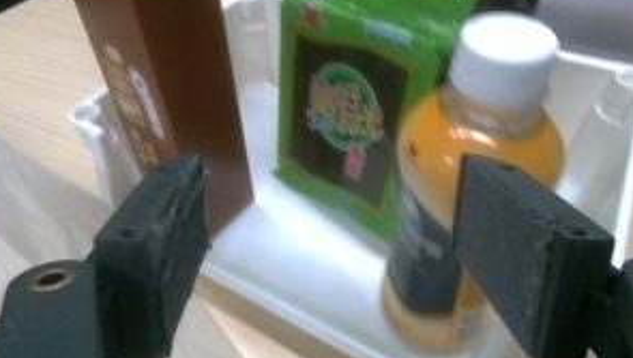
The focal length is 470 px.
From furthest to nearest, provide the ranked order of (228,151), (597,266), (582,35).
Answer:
(582,35), (228,151), (597,266)

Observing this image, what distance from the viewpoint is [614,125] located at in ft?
0.94

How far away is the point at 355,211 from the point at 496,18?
0.518 feet

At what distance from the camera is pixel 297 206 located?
321 mm

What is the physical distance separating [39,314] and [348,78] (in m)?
0.22

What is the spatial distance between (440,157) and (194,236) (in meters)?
0.10

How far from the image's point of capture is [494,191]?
0.09 metres

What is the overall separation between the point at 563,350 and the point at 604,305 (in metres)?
0.01

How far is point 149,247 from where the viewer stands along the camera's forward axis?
0.07 m

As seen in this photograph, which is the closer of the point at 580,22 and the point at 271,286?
the point at 271,286

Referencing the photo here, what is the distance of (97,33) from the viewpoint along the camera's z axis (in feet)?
0.71

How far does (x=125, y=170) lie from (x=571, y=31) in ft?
5.94

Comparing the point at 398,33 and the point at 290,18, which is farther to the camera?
the point at 290,18

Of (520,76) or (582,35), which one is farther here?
(582,35)

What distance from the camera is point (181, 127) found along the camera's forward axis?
23.7 cm

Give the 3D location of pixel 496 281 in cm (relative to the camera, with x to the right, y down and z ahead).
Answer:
(3.3, 1.9, 8.9)

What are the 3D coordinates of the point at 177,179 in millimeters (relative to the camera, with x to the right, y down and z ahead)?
(-26, 0, 86)

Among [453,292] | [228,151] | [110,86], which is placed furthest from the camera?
[228,151]

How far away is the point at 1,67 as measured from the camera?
47.0cm

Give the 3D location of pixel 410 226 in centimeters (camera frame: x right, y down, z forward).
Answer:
(3.9, 1.9, 19.8)

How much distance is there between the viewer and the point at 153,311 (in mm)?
71

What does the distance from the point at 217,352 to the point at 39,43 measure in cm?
43.7

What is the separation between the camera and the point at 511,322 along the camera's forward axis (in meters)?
0.09
